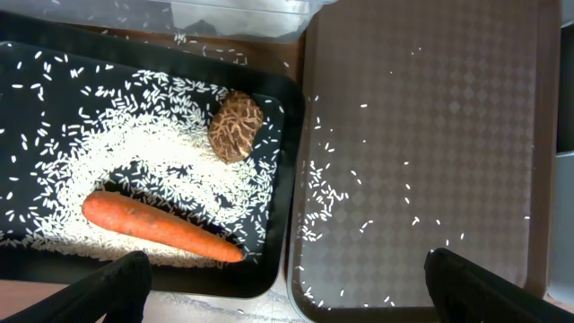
dist the orange carrot seen at (112,211) to the black tray seen at (244,279) = 12.5 cm
the orange carrot seen at (112,211) length estimate = 12.7 cm
the orange carrot seen at (112,211) - width = 2.4 cm
the orange carrot seen at (112,211) or the black tray seen at (244,279) in front = the orange carrot
